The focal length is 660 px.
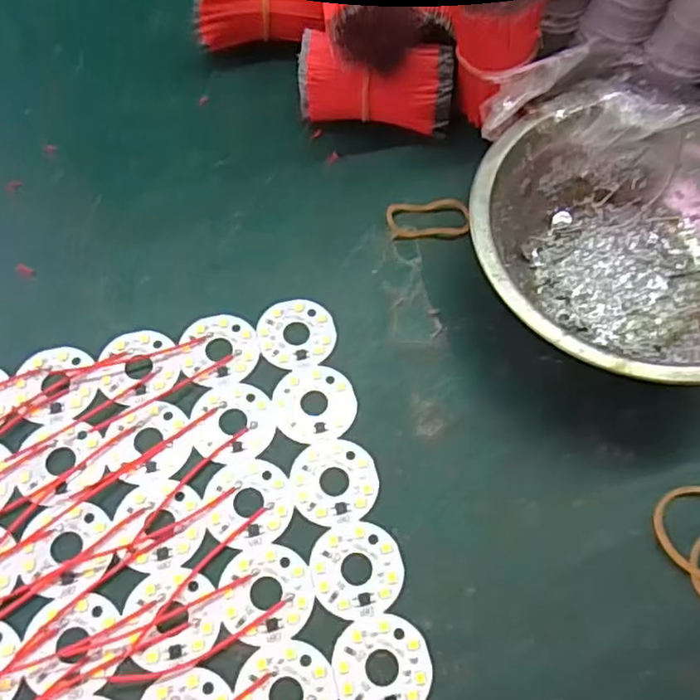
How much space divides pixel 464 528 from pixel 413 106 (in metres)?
0.186

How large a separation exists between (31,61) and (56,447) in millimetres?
206

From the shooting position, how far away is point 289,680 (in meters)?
0.205

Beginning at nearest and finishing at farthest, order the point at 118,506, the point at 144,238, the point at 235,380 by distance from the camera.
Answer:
the point at 118,506 < the point at 235,380 < the point at 144,238

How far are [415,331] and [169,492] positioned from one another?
0.365 ft

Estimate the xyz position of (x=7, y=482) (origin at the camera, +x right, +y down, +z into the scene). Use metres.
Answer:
(-0.120, 0.046, 0.229)

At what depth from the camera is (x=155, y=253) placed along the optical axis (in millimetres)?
276

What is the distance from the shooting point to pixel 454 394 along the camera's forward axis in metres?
0.252

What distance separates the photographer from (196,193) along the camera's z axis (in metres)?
0.291

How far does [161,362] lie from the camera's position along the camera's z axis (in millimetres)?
253

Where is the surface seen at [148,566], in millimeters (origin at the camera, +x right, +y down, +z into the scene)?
(-67, 72, 218)

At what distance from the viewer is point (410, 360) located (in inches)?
10.14

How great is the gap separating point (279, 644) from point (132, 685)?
46 mm

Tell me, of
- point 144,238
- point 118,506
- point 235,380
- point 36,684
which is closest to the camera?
point 36,684

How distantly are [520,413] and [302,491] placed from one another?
8.8cm

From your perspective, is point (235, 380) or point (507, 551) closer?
point (507, 551)

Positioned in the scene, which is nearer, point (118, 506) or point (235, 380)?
point (118, 506)

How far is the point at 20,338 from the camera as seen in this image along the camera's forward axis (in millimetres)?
256

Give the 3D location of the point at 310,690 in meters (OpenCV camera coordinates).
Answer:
(-0.012, 0.106, 0.204)

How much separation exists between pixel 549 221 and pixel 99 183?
0.657 feet

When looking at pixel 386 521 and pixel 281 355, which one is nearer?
pixel 386 521

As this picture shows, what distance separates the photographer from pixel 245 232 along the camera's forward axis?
28.2 cm

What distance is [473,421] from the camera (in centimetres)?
24.7
